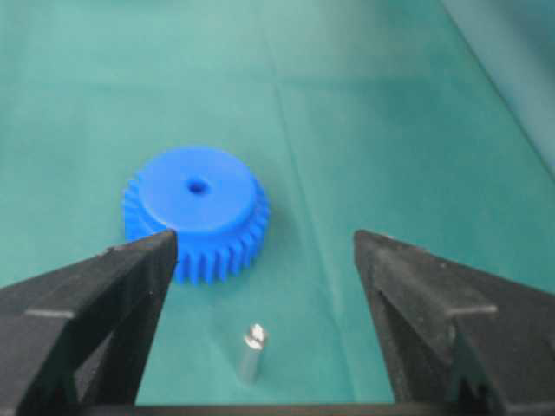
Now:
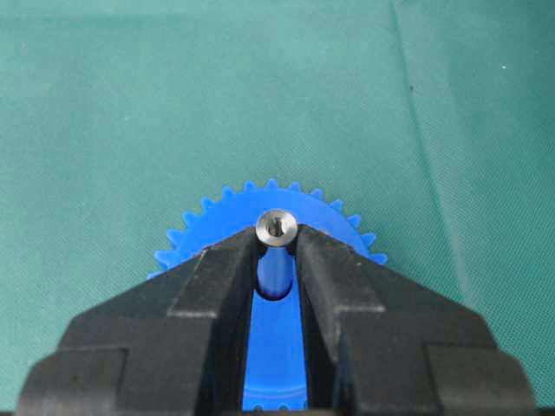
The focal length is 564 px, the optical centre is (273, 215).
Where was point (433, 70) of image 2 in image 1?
[303, 137]
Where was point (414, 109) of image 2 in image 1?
[292, 155]
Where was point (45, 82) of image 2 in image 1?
[68, 137]
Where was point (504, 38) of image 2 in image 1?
[345, 123]
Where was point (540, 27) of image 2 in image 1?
[366, 118]
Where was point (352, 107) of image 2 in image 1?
[255, 153]
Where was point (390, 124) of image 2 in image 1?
[277, 161]
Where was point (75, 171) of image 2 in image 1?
[84, 180]
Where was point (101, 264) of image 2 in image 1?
[96, 226]
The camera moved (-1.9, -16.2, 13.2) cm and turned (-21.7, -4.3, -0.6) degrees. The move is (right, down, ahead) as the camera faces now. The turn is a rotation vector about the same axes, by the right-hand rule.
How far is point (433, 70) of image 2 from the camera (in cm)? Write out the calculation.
Same point in image 1: (303, 137)
Lens distortion: small
Corrected for the turn = (303, 137) rotated by (21.7, 4.3, 0.6) degrees = (356, -106)
Disparity in y = -106 - 70 = -176 px
Pixels from centre = -106 - 215 = -321 px
Depth = (focal length * move down - pixels from centre * move ahead) / disparity = (564 * (-16.2) - (-321) * 13.2) / (-176) = (-9136.8 - (-4237.2)) / (-176) = -4899.6 / (-176) = 27.8 cm
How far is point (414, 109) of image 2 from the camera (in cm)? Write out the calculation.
Same point in image 1: (292, 155)
Lens distortion: small
Corrected for the turn = (292, 155) rotated by (21.7, 4.3, 0.6) degrees = (342, -83)
Disparity in y = -83 - 109 = -192 px
Pixels from centre = -83 - 215 = -298 px
Depth = (focal length * move down - pixels from centre * move ahead) / disparity = (564 * (-16.2) - (-298) * 13.2) / (-192) = (-9136.8 - (-3933.6)) / (-192) = -5203.2 / (-192) = 27.1 cm
